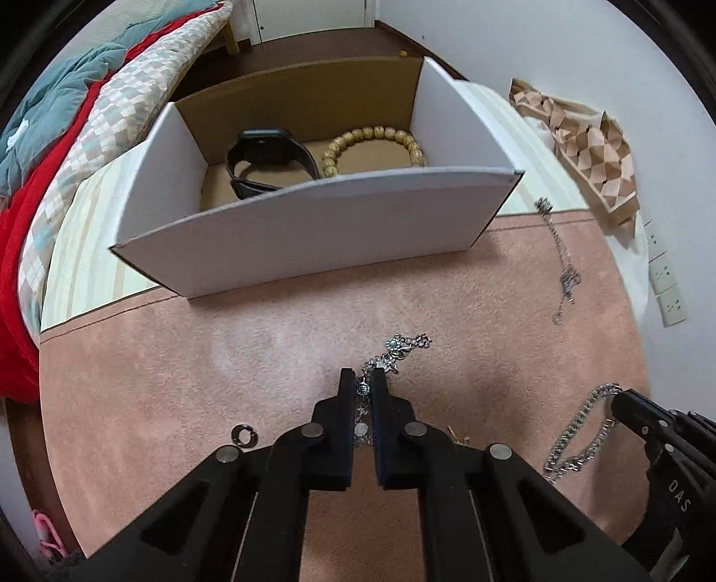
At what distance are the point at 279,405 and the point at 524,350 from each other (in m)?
0.142

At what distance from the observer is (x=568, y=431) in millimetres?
124

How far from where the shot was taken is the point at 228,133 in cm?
15.7

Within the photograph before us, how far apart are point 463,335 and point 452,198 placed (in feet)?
0.246

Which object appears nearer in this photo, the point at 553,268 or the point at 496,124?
the point at 553,268

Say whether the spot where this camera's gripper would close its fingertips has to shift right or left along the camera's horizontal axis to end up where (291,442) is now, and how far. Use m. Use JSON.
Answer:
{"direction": "left", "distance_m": 0.020}

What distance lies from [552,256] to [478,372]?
0.107m

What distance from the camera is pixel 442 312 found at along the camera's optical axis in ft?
0.483

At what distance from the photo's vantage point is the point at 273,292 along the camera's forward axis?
15.0 centimetres

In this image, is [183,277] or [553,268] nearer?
[183,277]

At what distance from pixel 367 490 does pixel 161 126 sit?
237 millimetres

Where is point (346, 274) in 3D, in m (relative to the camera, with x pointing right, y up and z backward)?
(-0.008, 0.017, -0.153)

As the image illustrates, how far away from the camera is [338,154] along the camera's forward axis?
0.181 metres

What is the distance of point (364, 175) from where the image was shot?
3.40 inches

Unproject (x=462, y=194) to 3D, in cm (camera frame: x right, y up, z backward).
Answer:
(4.3, 4.6, -10.4)

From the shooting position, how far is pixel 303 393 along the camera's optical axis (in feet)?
0.437

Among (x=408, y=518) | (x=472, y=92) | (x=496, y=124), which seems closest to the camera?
(x=408, y=518)

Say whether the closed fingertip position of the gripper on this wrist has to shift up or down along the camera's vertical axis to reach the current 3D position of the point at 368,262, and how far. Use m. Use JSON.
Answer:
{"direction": "up", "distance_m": 0.058}

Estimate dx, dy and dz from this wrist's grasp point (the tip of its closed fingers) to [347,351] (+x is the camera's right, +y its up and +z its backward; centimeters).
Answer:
(-0.6, 1.0, -1.0)

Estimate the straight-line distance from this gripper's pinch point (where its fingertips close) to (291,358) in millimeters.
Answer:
37

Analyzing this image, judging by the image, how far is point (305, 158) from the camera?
160mm

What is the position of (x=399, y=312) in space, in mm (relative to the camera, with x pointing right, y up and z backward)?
(21, -5, -147)

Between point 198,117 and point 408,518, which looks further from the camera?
point 198,117

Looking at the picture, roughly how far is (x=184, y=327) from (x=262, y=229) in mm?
91

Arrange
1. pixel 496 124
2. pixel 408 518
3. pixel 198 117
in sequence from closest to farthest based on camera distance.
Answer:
pixel 408 518, pixel 198 117, pixel 496 124

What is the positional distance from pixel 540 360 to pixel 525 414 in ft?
0.113

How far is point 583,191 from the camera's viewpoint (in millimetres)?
462
